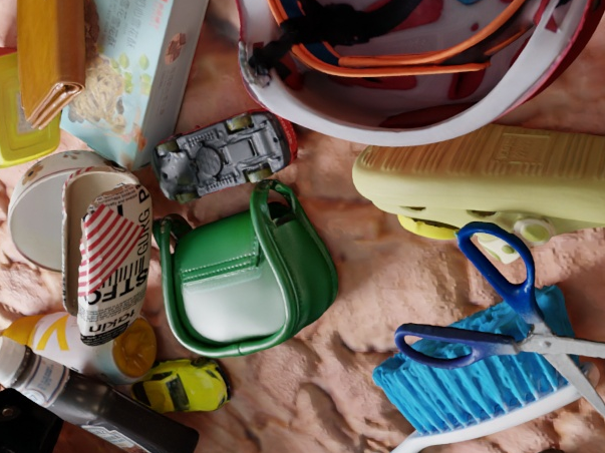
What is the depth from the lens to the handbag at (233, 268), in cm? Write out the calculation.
Edge pixels: (165, 312), (329, 251)
True size across the line of sight ≈ 13.4 cm
Size in pixels = sqrt((329 - 165)^2 + (312 - 251)^2) = 175 px
Focal length ≈ 920 px
Depth = focal length * true size / size in pixels = 920 * 13.4 / 175 = 70.4 cm
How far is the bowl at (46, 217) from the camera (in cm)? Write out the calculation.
Edge pixels: (93, 151), (24, 257)
True size across the line of sight ≈ 10.5 cm
Size in pixels = sqrt((93 - 24)^2 + (257 - 151)^2) = 126 px
Depth = focal length * true size / size in pixels = 920 * 10.5 / 126 = 76.7 cm
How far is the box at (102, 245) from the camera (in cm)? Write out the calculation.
Edge pixels: (106, 167), (106, 343)
True size across the line of sight ≈ 14.1 cm
Size in pixels = 343 - 167 = 176 px
Depth = focal length * true size / size in pixels = 920 * 14.1 / 176 = 73.7 cm
